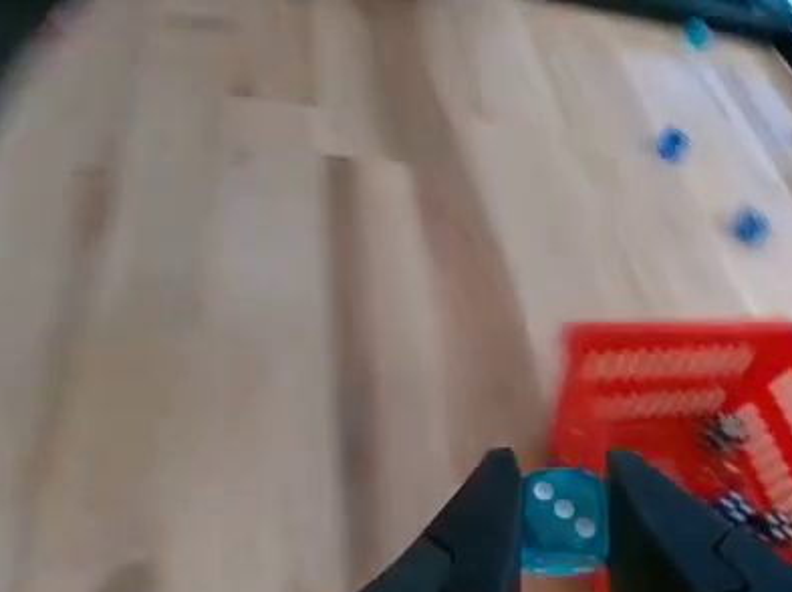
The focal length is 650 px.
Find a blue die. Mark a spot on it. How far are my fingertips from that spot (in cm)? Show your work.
Where the fingertips would meet: pixel (557, 472), depth ~ 10.9 cm
Blue die: pixel (561, 518), depth ~ 9.2 cm
Forward = object depth - fingertip depth = 9.2 - 10.9 = -1.7 cm
Right of the fingertips ~ -0.1 cm
Down from the fingertips ~ 0.4 cm
Distance = sqrt(forward**2 + right**2 + down**2) = sqrt((-1.7)**2 + (-0.1)**2 + 0.4**2) = 1.7 cm
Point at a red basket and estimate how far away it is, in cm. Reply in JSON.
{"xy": [784, 474], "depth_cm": 26.5}
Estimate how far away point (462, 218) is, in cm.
33.0
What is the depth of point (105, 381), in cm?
22.6
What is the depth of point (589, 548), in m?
0.090
